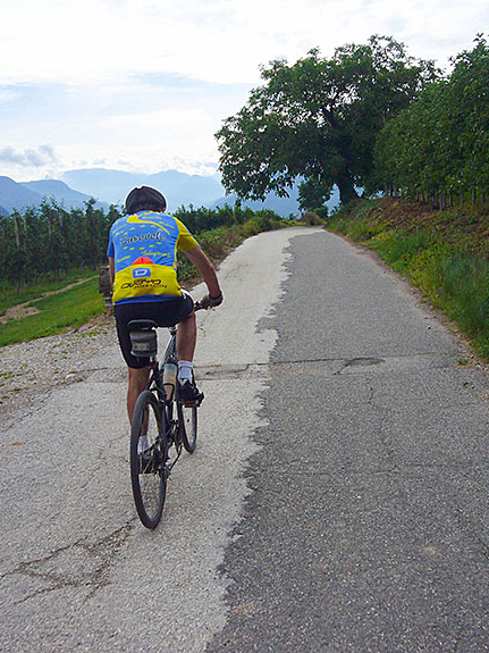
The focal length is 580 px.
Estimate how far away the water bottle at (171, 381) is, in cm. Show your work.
Edge pixels: (170, 363), (169, 397)
Real span ≈ 23.1 cm
Span in the image = √((170 - 169)² + (397 - 363)²) = 34 px
Distance from the camera = focal length · real span / span in the image = 580 · 23.1 / 34 = 394.1 cm
